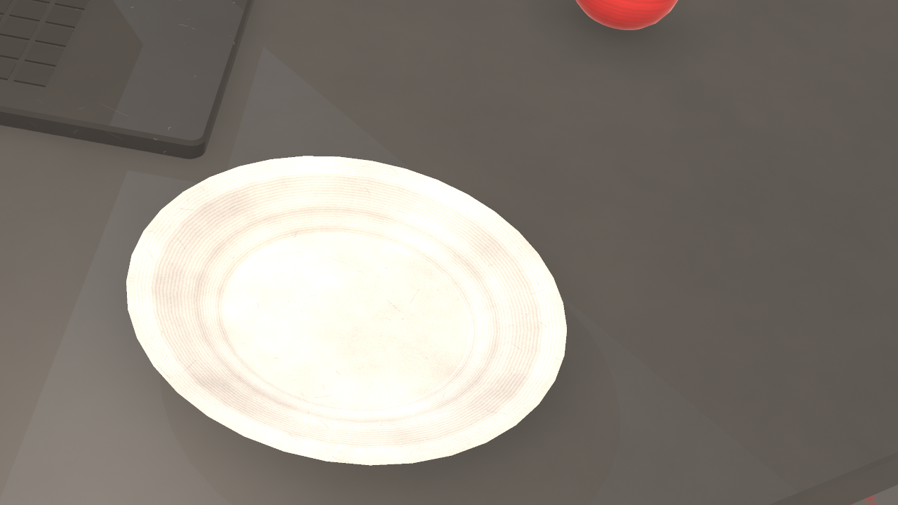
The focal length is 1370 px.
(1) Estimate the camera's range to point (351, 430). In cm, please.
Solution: around 55.9 cm
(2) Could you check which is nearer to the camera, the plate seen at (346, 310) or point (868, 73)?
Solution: the plate seen at (346, 310)
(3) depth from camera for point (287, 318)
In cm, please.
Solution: around 61.2 cm
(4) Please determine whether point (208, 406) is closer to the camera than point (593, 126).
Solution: yes
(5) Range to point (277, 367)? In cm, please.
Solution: around 58.8 cm
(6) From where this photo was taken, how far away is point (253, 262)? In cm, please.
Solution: around 63.5 cm
